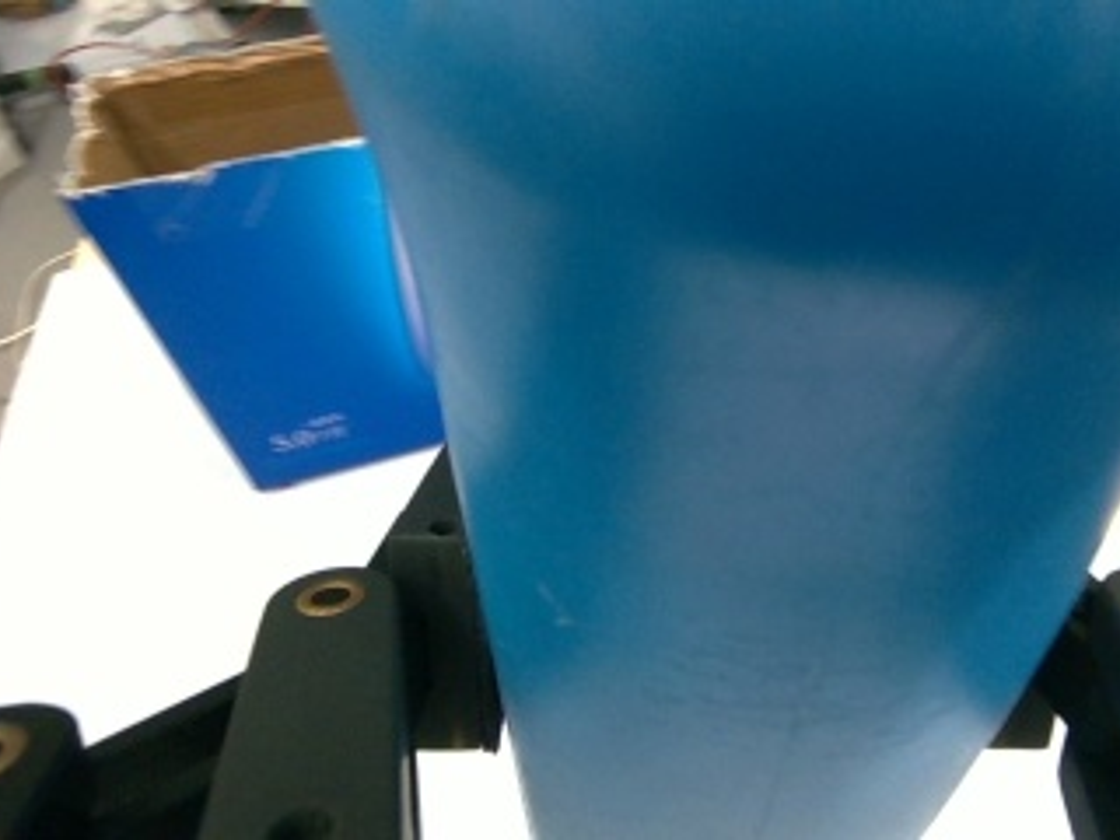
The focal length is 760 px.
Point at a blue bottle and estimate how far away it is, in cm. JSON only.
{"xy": [862, 253], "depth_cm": 3.7}
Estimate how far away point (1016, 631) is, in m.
0.063
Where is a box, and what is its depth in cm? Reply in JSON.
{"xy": [225, 197], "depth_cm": 25.5}
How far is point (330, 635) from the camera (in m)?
0.066
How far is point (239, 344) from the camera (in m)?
0.300
